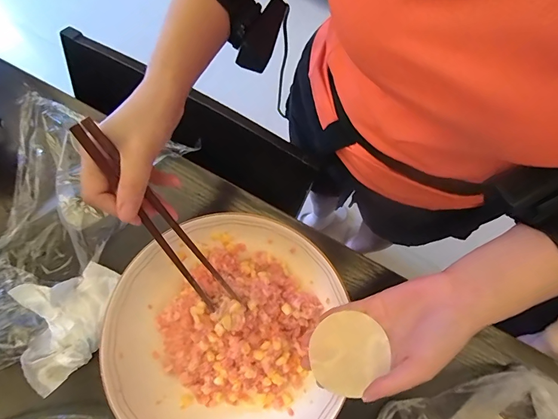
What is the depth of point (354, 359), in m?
0.332
